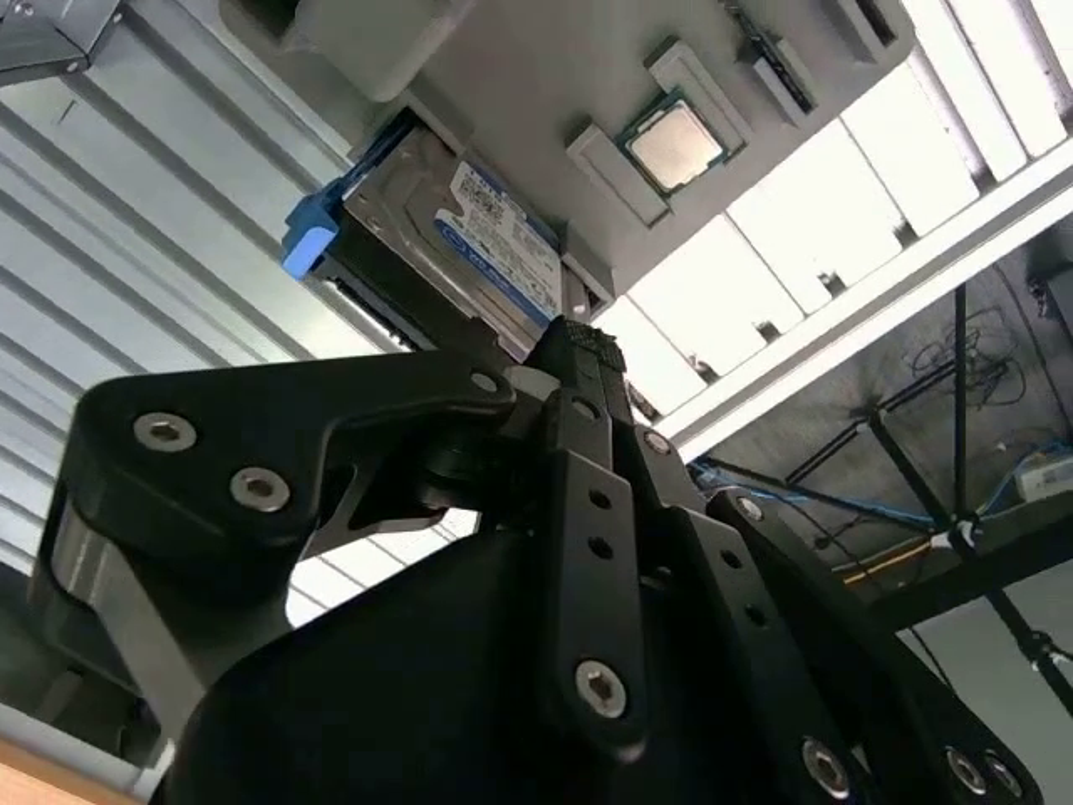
> Sweeping the white power strip @ (1048, 478) closer to the small square silver processor chip @ (673, 143): fingers go on which side of the white power strip @ (1048, 478), right or left, in the camera view?
A: right B: left
A: right
> With col = int(2 * x / width), which index would the white power strip @ (1048, 478) get, column 1 or column 0?
A: column 1 B: column 0
A: column 1
